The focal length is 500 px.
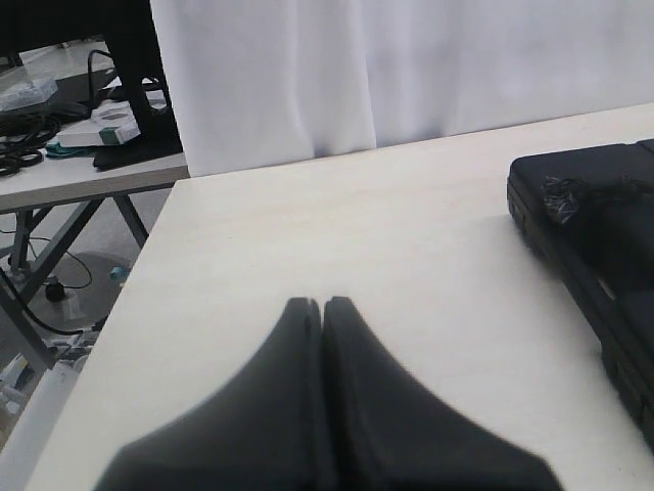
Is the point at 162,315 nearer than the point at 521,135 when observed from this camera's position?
Yes

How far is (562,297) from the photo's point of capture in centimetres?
38.8

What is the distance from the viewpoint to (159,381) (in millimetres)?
382

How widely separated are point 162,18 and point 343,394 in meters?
0.61

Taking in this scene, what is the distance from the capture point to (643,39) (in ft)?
2.08

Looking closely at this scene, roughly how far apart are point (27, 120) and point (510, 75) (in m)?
0.93

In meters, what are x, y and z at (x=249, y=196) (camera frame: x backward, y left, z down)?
(-0.625, 0.094, -0.032)

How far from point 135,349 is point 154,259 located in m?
0.14

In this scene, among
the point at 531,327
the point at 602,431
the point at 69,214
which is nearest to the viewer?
the point at 602,431

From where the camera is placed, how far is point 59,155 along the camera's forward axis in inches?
33.72

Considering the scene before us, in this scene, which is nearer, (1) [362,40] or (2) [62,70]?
(1) [362,40]

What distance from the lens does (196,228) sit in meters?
0.58

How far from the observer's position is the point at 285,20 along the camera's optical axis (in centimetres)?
59.6

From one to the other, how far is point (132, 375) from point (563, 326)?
1.063 feet

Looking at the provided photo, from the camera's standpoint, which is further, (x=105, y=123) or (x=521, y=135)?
(x=105, y=123)

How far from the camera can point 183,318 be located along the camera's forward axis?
0.44 metres

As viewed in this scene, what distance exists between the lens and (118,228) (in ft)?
6.50

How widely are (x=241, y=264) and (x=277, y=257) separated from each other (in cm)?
3.6

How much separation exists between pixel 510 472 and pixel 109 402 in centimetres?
38.1

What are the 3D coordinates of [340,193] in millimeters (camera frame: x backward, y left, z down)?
(-593, -19, -34)

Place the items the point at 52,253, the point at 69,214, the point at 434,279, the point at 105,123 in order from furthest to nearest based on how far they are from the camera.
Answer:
the point at 69,214, the point at 52,253, the point at 105,123, the point at 434,279

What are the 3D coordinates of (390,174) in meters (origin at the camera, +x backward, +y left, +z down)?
(-0.614, -0.081, -0.059)

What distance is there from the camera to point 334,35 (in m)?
0.61
